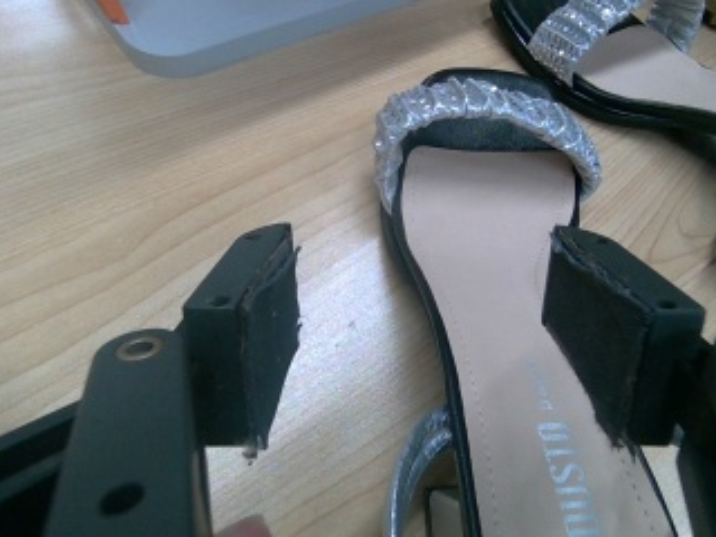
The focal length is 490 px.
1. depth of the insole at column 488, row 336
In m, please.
0.145 m
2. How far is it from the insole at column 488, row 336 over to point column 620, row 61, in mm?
202 mm
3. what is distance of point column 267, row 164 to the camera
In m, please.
0.214 m
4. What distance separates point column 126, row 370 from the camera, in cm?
6.9 cm
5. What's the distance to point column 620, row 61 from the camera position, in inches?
10.0 in
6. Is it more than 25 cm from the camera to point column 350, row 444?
No
